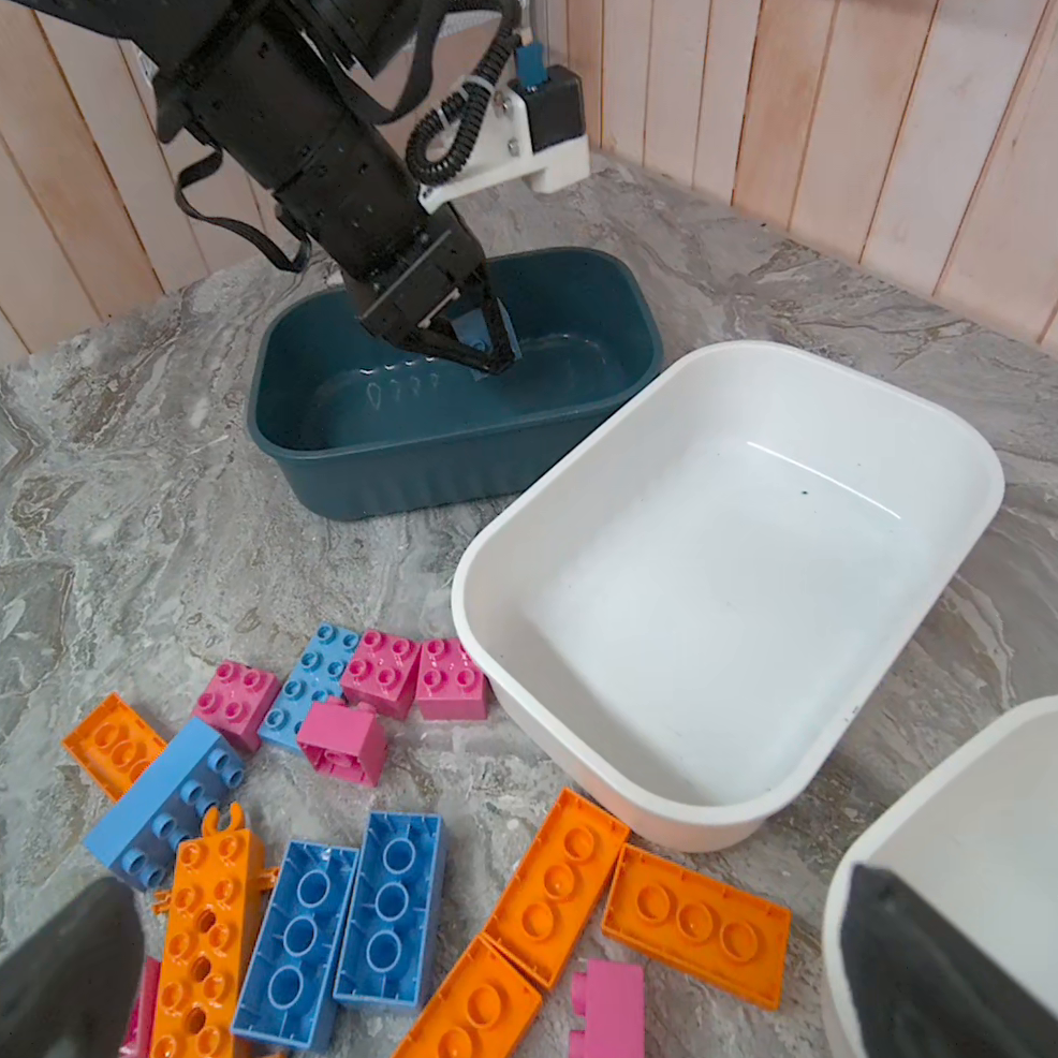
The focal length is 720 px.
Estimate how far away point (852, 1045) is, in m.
0.197
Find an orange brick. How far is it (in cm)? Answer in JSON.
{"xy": [708, 929], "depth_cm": 26.6}
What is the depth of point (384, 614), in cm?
39.6
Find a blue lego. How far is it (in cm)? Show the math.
Location: (386, 948)
Opposite edges: (353, 903), (432, 918)
Apparent span = √((432 − 353)² + (918 − 903)²) = 80 px
Physical span ≈ 3.2 cm
Depth = focal length × physical span ÷ apparent span = 720 × 3.2 ÷ 80 = 28.8 cm
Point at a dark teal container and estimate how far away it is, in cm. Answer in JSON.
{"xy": [351, 393], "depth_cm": 52.1}
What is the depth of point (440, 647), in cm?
35.5
